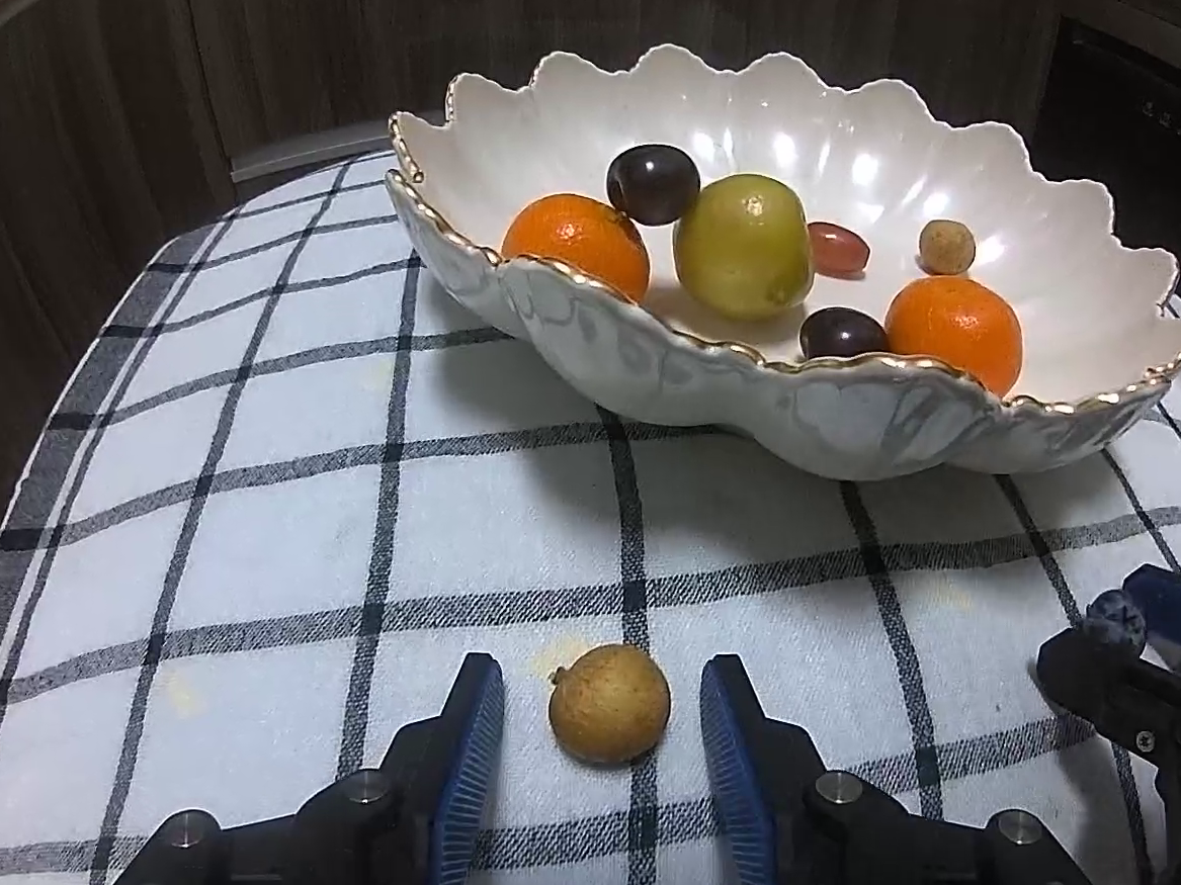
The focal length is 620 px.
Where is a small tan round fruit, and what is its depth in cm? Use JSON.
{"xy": [610, 699], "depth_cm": 10.7}
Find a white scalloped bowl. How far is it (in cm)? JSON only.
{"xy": [863, 156], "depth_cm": 25.7}
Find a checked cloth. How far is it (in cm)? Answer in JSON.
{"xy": [296, 484], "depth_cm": 15.8}
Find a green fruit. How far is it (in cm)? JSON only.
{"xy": [740, 243], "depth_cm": 16.5}
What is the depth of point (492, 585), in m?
0.141
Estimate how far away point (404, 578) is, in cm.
14.1
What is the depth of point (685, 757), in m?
0.117
